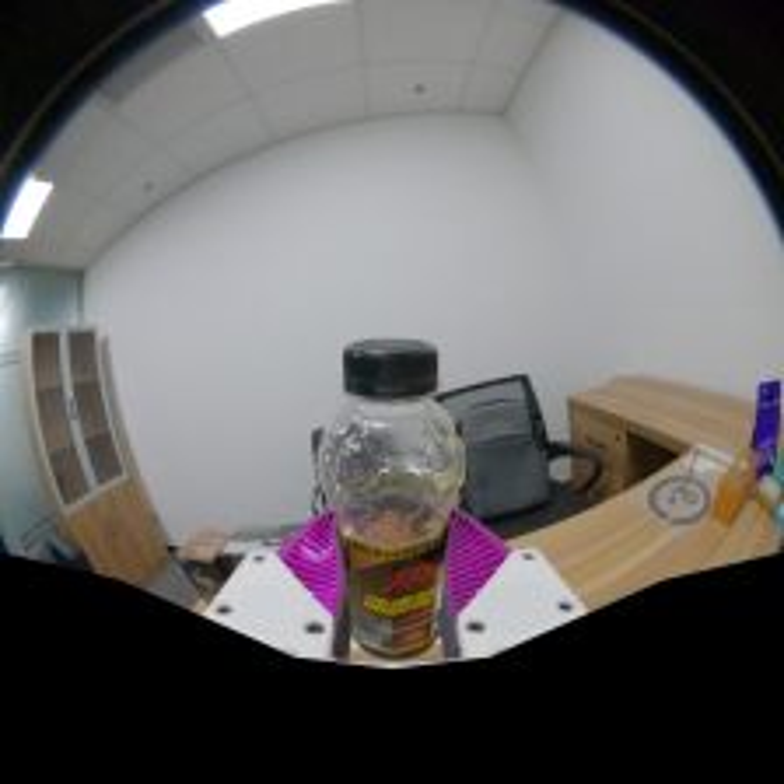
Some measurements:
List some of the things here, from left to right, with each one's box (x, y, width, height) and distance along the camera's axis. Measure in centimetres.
- black office chair: [434, 374, 168, 165]; 106.4 cm
- wooden cabinet: [570, 402, 106, 102]; 80.2 cm

